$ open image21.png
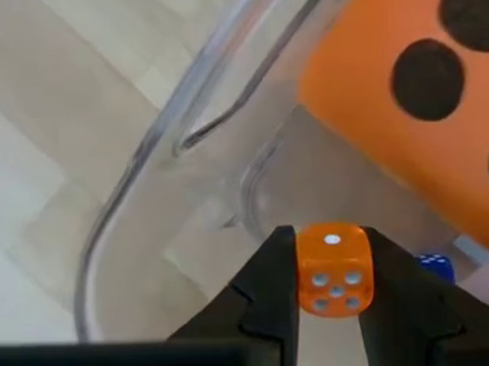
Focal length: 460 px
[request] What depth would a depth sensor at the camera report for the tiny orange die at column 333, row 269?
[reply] about 3.4 inches
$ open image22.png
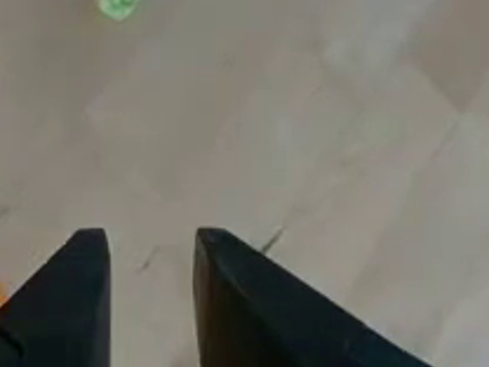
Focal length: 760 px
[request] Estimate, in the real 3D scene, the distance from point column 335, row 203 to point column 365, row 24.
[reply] about 3.6 inches
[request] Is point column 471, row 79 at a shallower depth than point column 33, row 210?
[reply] no
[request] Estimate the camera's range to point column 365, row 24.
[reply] about 15.4 inches
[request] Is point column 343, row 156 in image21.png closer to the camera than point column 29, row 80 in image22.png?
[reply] yes
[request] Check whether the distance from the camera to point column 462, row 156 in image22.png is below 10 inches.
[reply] no
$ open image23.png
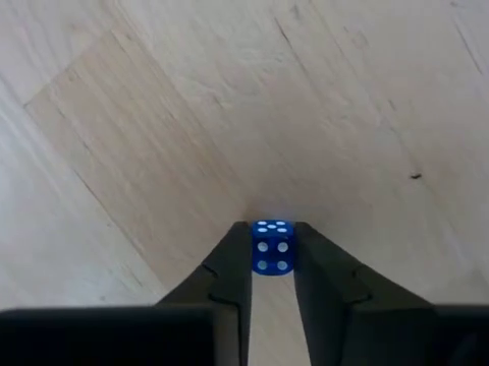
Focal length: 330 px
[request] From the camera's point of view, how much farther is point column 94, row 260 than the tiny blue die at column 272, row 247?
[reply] about 0.8 inches
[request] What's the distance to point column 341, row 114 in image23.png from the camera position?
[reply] about 3.9 inches
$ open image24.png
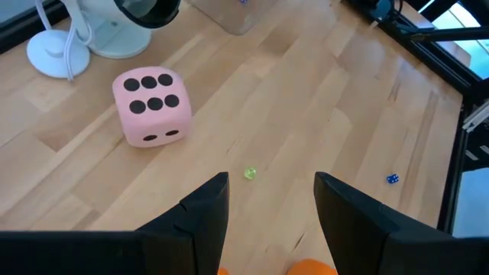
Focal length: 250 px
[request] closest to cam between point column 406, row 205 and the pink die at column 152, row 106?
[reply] the pink die at column 152, row 106
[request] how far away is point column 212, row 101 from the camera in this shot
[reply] about 15.9 inches
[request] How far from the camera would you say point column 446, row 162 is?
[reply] about 21.3 inches
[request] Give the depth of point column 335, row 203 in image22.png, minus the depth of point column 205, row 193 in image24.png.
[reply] 11.2 inches
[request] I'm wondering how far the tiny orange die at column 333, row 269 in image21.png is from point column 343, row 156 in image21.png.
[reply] about 4.2 inches
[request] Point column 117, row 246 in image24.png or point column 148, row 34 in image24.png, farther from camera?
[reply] point column 148, row 34 in image24.png
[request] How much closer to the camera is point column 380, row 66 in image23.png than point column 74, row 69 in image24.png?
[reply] 9.6 inches
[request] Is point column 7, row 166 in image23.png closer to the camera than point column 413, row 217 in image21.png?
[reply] yes
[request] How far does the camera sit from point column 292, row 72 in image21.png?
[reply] about 7.3 inches
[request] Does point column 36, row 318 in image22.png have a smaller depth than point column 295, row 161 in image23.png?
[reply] yes
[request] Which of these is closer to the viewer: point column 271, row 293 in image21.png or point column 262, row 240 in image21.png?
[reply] point column 271, row 293 in image21.png
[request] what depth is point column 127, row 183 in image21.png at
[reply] about 7.9 inches
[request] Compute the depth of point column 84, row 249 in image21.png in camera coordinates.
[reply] about 8.2 inches
